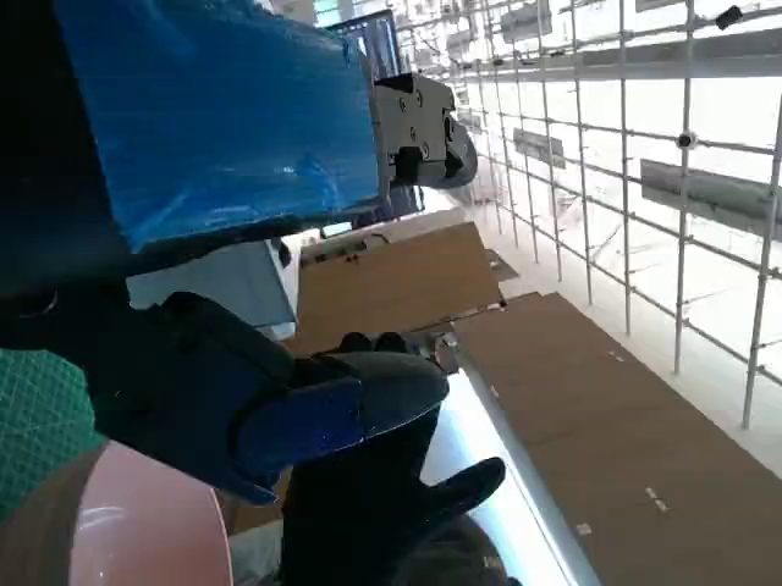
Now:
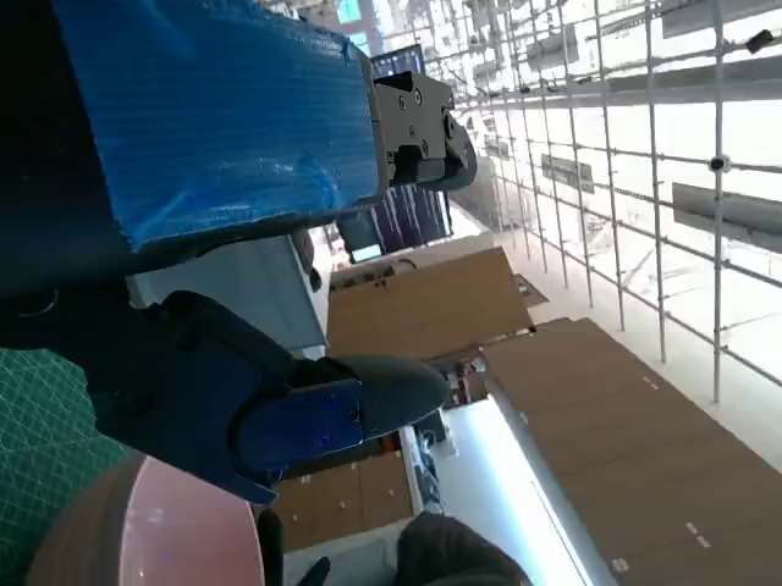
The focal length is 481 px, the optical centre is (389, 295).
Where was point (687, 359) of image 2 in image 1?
[650, 332]
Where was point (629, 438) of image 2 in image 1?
[595, 409]
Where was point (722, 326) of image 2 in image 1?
[684, 300]
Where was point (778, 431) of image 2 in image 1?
[732, 399]
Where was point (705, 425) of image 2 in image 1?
[666, 395]
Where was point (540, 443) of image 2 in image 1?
[510, 415]
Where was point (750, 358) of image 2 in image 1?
[709, 330]
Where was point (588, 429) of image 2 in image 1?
[555, 400]
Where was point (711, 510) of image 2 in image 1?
[669, 476]
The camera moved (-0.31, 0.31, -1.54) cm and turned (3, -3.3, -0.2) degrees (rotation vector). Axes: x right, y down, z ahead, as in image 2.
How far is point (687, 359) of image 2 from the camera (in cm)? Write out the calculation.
Same point in image 1: (650, 332)
Lens distortion: small
With the camera's turn undone = (650, 332) rotated by (-3, 3.3, 0.2) degrees = (688, 360)
Parallax in x = 688 - 687 = 1 px, too small to triangulate
Depth ≈ 306.0 cm
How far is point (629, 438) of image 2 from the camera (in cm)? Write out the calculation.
Same point in image 1: (595, 409)
Lens distortion: small
With the camera's turn undone = (595, 409) rotated by (-3, 3.3, 0.2) degrees = (631, 440)
Parallax in x = 631 - 629 = 2 px, too small to triangulate
Depth ≈ 228.2 cm
